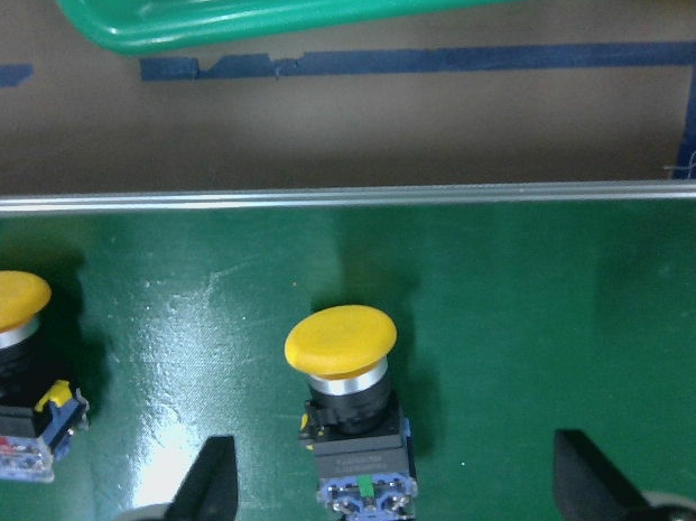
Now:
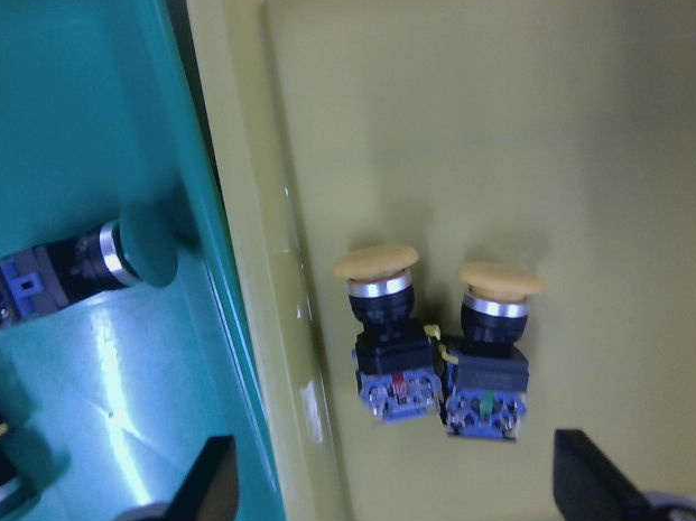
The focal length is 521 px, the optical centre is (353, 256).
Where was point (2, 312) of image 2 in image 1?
out of view
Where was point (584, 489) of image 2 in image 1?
on the gripper
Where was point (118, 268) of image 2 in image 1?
out of view
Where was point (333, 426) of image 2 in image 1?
out of view
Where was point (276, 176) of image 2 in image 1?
out of view
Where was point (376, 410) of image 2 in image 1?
out of view
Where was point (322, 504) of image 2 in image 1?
out of view
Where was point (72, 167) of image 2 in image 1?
out of view
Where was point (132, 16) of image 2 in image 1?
out of view
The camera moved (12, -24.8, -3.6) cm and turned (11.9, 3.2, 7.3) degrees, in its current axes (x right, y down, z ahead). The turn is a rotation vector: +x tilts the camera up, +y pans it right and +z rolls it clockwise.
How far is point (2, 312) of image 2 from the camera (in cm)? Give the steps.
In image 1: out of view, so can't triangulate
Estimated depth ≈ 21.7 cm
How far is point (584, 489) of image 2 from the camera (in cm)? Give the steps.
In image 1: it moves with the camera, so can't triangulate
Estimated depth ≈ 12.6 cm
